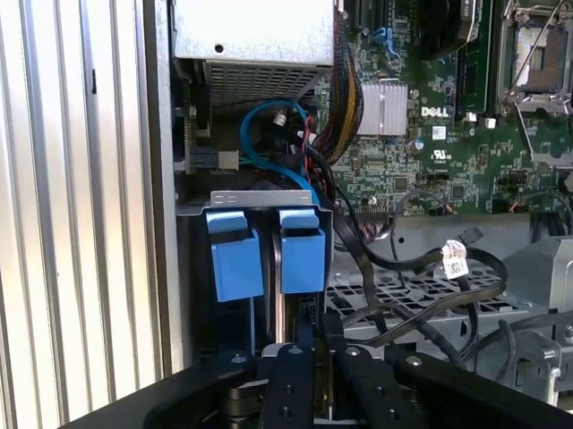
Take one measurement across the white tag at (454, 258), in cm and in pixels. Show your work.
Actual size ≈ 1.2 cm
Edges: (443, 260), (466, 257)
Size in pixels = √((466 − 443)² + (260 − 257)²) = 23 px
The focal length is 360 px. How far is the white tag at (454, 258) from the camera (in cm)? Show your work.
Distance = focal length × actual size ÷ size in pixels = 360 × 1.2 ÷ 23 = 18.8 cm
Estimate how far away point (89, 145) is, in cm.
28.4
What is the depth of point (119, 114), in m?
0.285
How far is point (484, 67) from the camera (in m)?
0.281
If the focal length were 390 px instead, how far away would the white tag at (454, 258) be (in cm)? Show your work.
Distance = focal length × actual size ÷ size in pixels = 390 × 1.2 ÷ 23 = 20.3 cm
